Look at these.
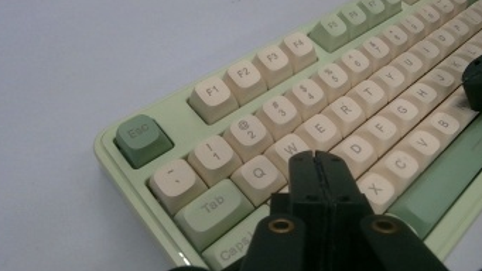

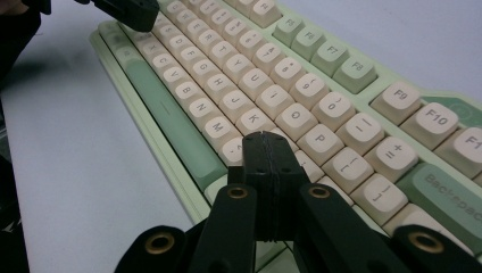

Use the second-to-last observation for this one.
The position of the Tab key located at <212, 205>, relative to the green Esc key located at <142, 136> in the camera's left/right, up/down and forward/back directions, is 3 centimetres to the right, 3 centimetres down and 1 centimetre back.
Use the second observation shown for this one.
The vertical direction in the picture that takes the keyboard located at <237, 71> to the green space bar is down.
